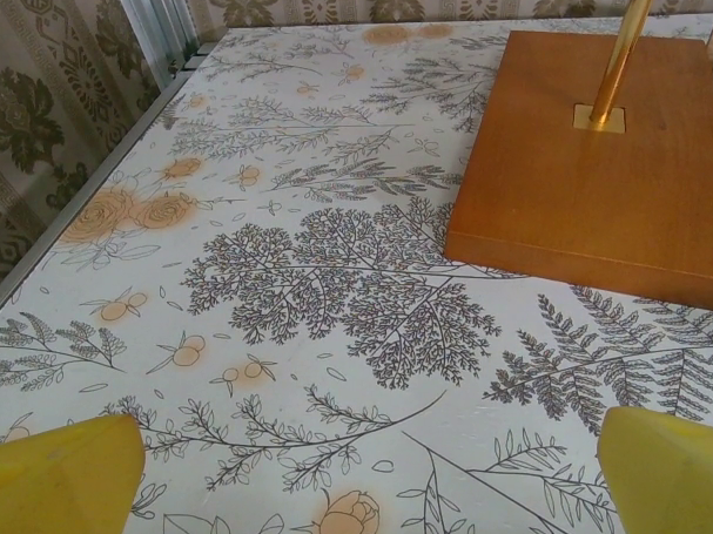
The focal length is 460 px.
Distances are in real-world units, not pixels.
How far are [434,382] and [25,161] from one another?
312 mm

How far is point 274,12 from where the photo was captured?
423mm

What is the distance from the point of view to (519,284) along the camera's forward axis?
196 mm

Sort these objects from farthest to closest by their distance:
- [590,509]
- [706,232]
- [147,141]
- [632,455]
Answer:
[147,141]
[706,232]
[590,509]
[632,455]

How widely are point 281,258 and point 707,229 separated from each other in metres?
0.18

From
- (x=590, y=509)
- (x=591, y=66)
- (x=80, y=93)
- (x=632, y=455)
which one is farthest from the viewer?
(x=80, y=93)

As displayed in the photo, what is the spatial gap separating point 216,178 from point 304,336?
0.420 feet

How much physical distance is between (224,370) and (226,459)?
0.04m

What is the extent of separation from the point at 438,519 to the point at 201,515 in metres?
0.08

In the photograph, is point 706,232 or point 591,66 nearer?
point 706,232

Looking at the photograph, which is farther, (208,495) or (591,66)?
(591,66)

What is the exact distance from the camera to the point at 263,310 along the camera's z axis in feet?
0.66

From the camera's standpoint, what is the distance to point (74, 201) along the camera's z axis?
26.8 cm

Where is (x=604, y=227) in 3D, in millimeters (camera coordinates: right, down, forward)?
(104, -17, 190)

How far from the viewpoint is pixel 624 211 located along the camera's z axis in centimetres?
19.4

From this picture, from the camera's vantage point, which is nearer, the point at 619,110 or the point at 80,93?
the point at 619,110

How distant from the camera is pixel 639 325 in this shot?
17.7 centimetres

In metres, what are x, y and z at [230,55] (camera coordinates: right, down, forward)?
(-0.105, -0.177, 0.383)

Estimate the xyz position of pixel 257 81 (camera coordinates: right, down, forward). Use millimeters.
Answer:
(-75, -141, 347)

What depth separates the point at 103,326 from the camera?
0.668 feet

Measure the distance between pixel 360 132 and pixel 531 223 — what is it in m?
0.13

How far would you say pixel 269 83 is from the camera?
0.34 metres

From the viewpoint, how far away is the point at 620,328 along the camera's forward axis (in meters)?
0.18
